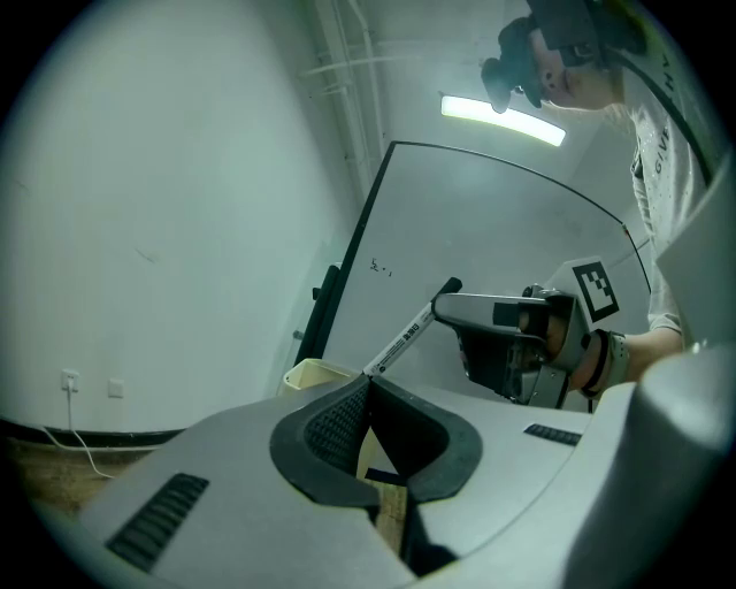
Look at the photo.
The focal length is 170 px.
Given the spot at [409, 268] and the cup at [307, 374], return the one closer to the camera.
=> The cup at [307, 374] is closer.
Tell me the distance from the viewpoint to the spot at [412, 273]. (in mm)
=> Its depth is about 321 mm.
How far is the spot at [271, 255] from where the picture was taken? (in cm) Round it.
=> Roughly 133 cm.
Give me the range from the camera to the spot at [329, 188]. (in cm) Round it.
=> 187 cm or so.
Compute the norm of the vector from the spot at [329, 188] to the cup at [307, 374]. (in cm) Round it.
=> Just about 218 cm.
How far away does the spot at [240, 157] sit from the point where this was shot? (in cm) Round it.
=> 82 cm or so.
